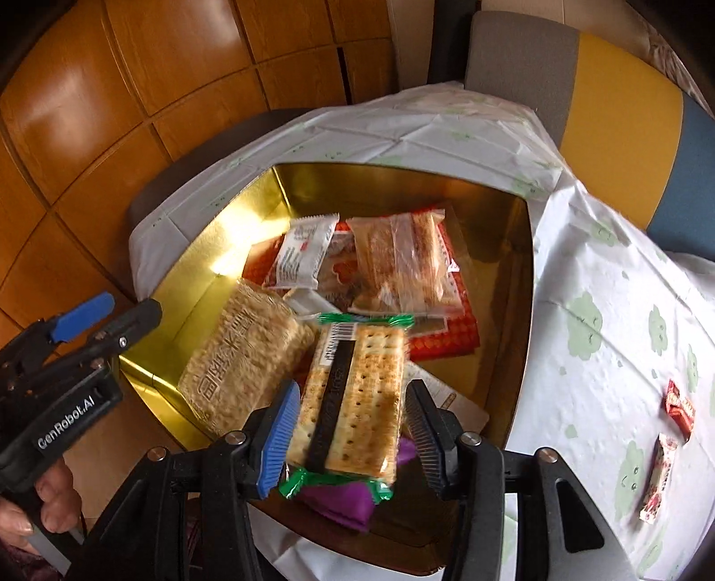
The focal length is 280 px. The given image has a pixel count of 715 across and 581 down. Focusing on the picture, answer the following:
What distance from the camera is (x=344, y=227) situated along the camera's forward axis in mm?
251

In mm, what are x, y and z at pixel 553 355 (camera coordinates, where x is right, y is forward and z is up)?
(153, 165, -33)

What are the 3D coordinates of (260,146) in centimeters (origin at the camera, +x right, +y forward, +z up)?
(-18.0, 45.3, 33.0)

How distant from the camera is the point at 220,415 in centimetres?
15.9

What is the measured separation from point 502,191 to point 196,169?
0.612 m

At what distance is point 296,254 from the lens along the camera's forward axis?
22.0 cm

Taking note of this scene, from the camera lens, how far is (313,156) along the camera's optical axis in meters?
0.381

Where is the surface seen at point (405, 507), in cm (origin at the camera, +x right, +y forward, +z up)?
(3.3, 13.3, -11.8)

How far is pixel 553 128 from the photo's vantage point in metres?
0.511

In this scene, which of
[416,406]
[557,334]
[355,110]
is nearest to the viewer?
[416,406]

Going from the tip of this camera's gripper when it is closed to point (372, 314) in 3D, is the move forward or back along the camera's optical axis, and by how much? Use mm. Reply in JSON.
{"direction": "forward", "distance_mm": 51}

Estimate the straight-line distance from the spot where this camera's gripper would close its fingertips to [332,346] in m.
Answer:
0.029

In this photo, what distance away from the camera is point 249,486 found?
6.3cm

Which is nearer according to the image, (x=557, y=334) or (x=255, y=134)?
(x=557, y=334)

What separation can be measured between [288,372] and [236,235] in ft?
0.588

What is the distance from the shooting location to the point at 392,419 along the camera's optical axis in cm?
11.5

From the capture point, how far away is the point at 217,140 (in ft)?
1.934

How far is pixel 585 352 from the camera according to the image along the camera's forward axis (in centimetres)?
15.9

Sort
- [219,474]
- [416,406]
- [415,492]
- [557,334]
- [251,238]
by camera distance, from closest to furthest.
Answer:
[219,474]
[416,406]
[415,492]
[557,334]
[251,238]

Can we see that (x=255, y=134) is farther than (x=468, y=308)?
Yes

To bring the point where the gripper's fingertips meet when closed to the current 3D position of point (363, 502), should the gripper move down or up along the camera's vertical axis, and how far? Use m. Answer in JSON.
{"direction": "down", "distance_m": 0.061}

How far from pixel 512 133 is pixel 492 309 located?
39.0 centimetres

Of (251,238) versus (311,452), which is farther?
(251,238)

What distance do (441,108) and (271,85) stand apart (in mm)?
613

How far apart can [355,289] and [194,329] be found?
0.524 ft

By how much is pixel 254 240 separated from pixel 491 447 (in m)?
0.291

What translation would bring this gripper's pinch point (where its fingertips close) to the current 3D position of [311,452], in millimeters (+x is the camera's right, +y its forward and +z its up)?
(-19, -20, -25)
